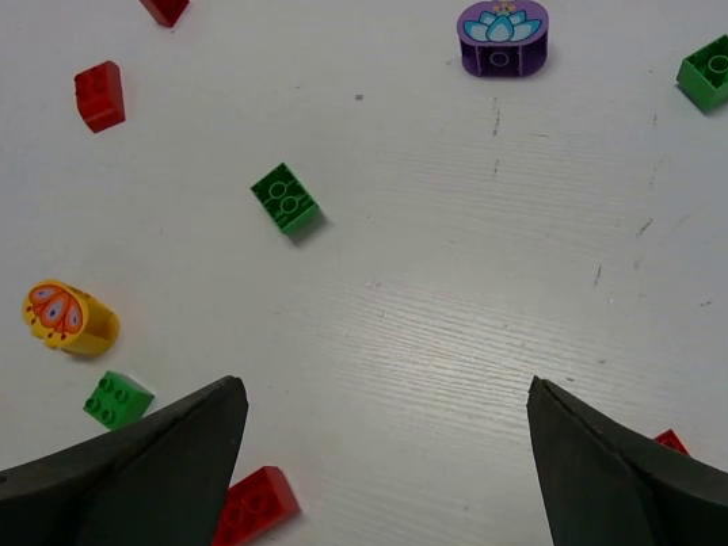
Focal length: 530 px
<question>A scan reads the image's pixels row by row starting from the top. Which does it reach first, the small green square plastic brick at column 720, row 68 or the green two-by-four brick at column 279, row 193?</question>
<answer>the small green square plastic brick</answer>
<question>Going left to right through the image, is the green two-by-four brick at column 279, row 193 the first of the green two-by-four brick at column 279, row 193 and the small green square plastic brick at column 720, row 68 you would count?</question>
<answer>yes</answer>
<question>If the small green square plastic brick at column 720, row 68 tows the green two-by-four brick at column 279, row 193 behind it, which way is the pair heading in the image, left or right?</question>
<answer>right</answer>
